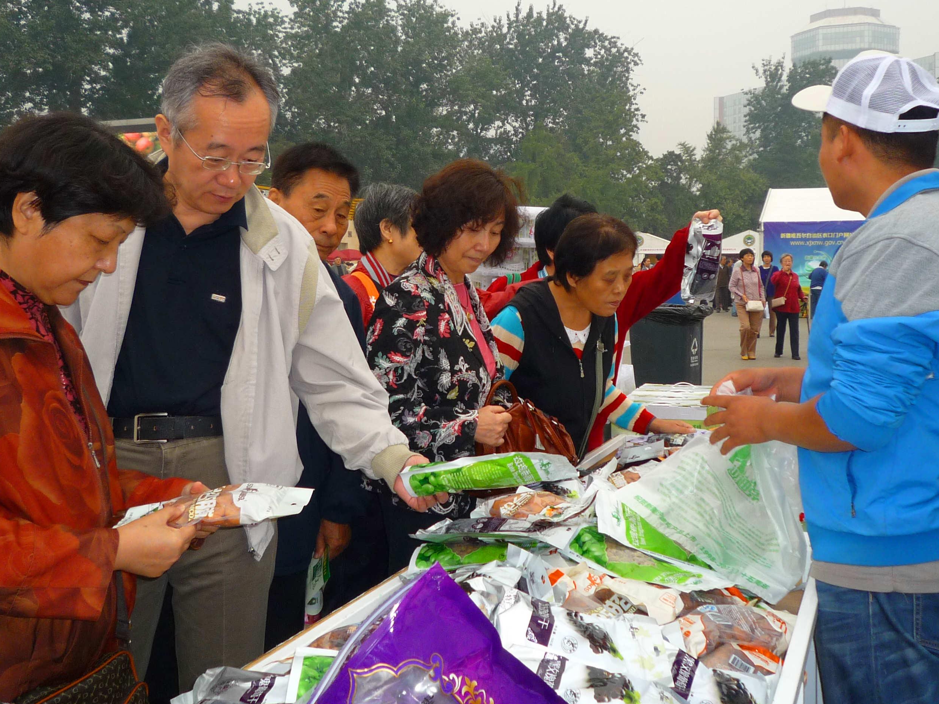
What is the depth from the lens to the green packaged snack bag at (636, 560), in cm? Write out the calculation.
Opposite edges: (577, 532), (725, 587)
Real size parallel to the image plane ≈ 34.2 cm
Size in pixels = √((725 − 577)² + (587 − 532)²) = 158 px
Focal length ≈ 820 px
Depth = focal length × real size ÷ size in pixels = 820 × 34.2 ÷ 158 = 177.5 cm
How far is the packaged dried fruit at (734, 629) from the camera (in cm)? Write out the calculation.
Opposite edges: (663, 631), (788, 629)
Real size parallel to the image plane ≈ 23.9 cm
Size in pixels = √((788 − 663)² + (631 − 629)²) = 125 px
Depth = focal length × real size ÷ size in pixels = 820 × 23.9 ÷ 125 = 156.8 cm
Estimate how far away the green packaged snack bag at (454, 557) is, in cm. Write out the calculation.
Opposite edges: (413, 557), (506, 554)
Real size parallel to the image plane ≈ 20.8 cm
Size in pixels = √((506 − 413)² + (557 − 554)²) = 93 px
Depth = focal length × real size ÷ size in pixels = 820 × 20.8 ÷ 93 = 183.4 cm
